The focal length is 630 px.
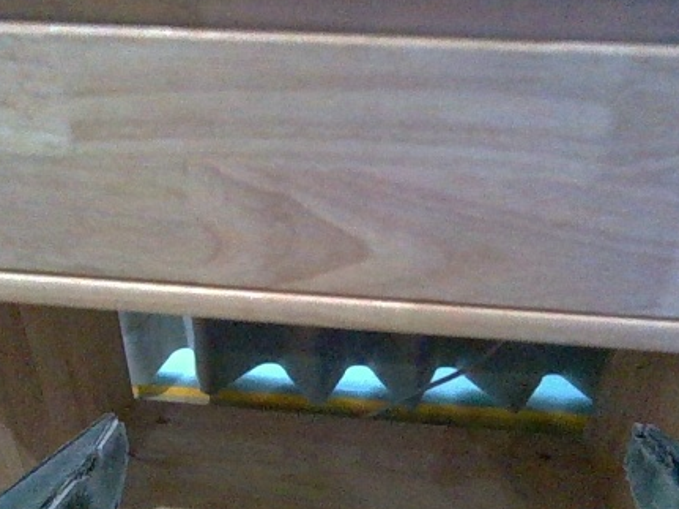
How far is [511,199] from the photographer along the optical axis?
1.018 ft

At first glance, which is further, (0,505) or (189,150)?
(189,150)

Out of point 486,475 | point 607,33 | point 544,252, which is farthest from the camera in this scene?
point 486,475

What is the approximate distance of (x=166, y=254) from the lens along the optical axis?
13.32 inches

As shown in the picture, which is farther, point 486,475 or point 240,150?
point 486,475

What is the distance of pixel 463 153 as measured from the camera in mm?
301

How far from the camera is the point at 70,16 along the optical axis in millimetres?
285

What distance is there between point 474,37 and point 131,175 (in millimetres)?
176

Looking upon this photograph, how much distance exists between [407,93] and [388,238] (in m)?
0.073

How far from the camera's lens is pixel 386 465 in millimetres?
736

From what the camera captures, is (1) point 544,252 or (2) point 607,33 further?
(1) point 544,252

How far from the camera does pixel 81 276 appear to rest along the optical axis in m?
0.352

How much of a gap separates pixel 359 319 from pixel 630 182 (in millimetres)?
150

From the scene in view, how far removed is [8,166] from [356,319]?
0.199m

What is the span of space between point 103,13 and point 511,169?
0.198 meters

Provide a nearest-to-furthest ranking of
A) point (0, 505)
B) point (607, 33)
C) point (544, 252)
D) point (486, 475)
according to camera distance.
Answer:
point (0, 505) < point (607, 33) < point (544, 252) < point (486, 475)

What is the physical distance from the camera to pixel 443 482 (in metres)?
0.709

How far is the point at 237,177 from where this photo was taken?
0.316 m

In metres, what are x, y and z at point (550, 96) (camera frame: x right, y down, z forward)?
(0.092, -0.069, 0.285)

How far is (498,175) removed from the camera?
0.305 meters

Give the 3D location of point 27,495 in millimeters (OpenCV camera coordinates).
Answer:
(-39, 30, 76)

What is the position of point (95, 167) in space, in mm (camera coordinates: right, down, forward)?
(-123, -44, 318)

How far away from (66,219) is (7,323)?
19.9 cm
